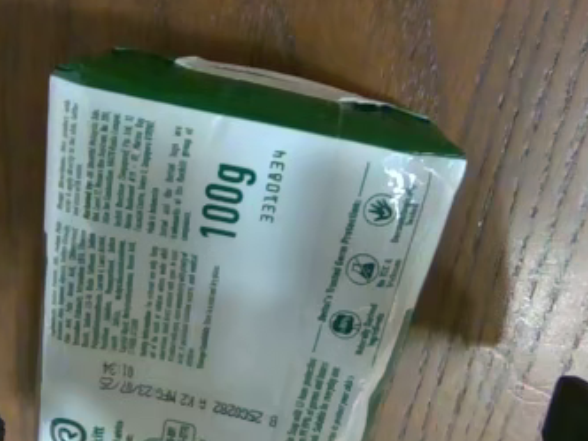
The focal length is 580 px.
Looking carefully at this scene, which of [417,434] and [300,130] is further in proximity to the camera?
[417,434]

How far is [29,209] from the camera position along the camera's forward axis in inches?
4.23

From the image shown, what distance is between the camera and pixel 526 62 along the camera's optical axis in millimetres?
94

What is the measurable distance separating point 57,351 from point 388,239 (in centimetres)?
5.2

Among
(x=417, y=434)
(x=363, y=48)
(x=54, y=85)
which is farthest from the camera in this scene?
(x=417, y=434)

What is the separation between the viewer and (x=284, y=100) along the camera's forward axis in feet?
0.28

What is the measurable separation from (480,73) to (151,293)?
0.06 m

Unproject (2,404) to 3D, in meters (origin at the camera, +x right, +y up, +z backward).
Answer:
(-0.066, -0.041, -0.126)

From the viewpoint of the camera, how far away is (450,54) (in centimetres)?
9.4

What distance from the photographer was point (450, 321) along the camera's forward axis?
0.11m

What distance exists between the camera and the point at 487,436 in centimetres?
12.1

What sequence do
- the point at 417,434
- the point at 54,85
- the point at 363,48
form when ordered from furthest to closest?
the point at 417,434
the point at 363,48
the point at 54,85

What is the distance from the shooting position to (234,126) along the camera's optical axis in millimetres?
72

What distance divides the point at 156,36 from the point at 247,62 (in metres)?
0.02

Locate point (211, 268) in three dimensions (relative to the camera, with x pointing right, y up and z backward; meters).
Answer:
(-0.011, -0.007, -0.079)

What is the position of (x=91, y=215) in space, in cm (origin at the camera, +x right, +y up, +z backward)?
(-2.8, 0.1, -7.7)

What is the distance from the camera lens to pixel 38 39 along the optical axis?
0.315 ft

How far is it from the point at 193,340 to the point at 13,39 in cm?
6.1

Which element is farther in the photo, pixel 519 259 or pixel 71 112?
pixel 519 259

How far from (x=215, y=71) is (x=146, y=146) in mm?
23

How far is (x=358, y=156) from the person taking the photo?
7.3 centimetres

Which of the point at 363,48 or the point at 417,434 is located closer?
the point at 363,48
